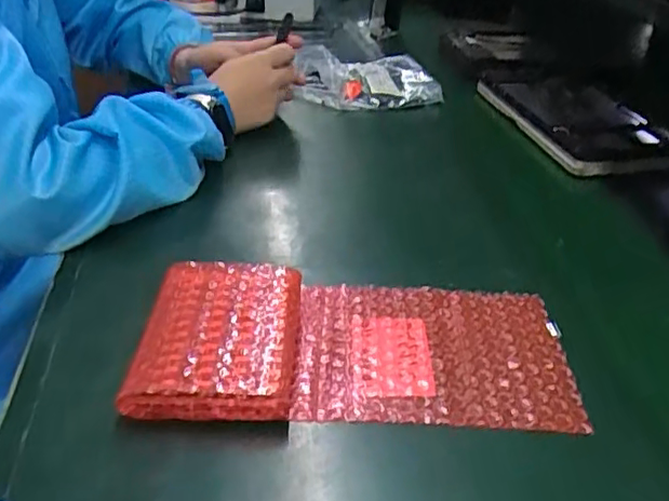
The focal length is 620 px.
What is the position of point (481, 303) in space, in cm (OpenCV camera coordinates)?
(10.7, 3.9, 45.4)

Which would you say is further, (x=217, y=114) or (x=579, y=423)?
(x=217, y=114)

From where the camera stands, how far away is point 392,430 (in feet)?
1.185

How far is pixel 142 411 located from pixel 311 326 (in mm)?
128

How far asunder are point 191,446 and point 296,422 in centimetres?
6.1

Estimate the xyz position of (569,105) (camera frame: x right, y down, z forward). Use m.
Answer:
(0.328, -0.203, 0.870)

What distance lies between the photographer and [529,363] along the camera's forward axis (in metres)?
0.407

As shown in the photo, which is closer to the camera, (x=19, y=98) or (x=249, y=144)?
(x=19, y=98)

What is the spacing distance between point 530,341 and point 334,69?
20.12 inches

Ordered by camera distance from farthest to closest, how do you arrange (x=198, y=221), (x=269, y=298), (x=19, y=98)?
(x=198, y=221) > (x=19, y=98) > (x=269, y=298)

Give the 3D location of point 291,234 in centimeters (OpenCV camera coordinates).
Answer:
(-3.7, -1.3, 53.4)

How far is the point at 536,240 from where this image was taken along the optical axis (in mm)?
1066

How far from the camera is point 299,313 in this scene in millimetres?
432

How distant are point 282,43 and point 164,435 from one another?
506 millimetres

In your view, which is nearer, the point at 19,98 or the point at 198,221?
the point at 19,98

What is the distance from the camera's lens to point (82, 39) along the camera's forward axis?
2.910 feet

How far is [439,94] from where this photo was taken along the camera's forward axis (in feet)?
2.713

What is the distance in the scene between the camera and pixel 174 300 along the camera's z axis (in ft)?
1.365

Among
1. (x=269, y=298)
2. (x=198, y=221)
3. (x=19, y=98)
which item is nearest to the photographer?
(x=269, y=298)

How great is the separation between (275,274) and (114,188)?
164 millimetres

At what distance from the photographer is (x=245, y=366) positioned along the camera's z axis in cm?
36.8

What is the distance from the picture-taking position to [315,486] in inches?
12.98

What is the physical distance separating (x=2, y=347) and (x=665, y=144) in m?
0.754
